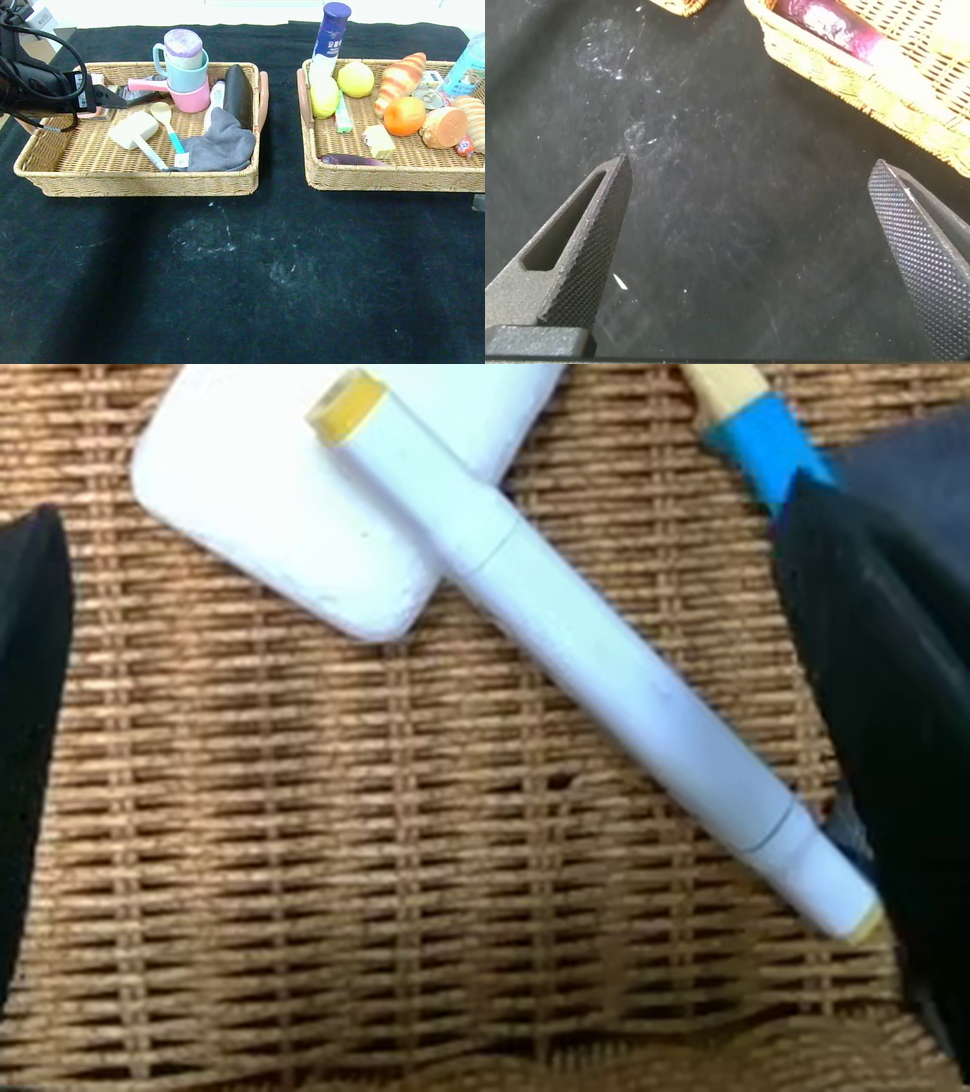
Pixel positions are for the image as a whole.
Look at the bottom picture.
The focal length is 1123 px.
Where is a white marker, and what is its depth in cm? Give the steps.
Location: (594, 656)
Opposite edges: (568, 692), (632, 628)
Span in pixels = sqrt((632 - 568)^2 + (692 - 628)^2) = 91 px
Actual span: about 1.6 cm
Distance from the camera = focal length * actual span / span in pixels = 1123 * 1.6 / 91 = 19.7 cm
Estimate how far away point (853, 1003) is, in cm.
23.6
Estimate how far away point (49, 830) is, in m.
0.216
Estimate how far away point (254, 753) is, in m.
0.221
